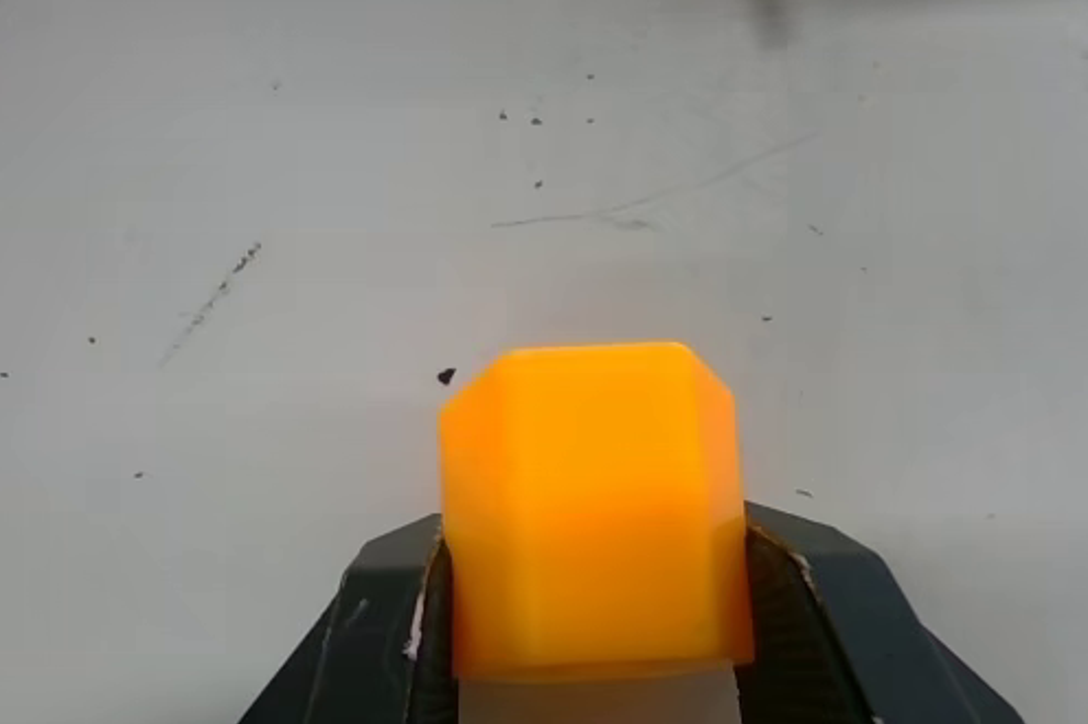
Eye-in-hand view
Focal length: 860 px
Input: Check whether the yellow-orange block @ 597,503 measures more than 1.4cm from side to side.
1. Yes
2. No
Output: 1.
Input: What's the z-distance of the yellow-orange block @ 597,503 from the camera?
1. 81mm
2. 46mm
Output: 1.
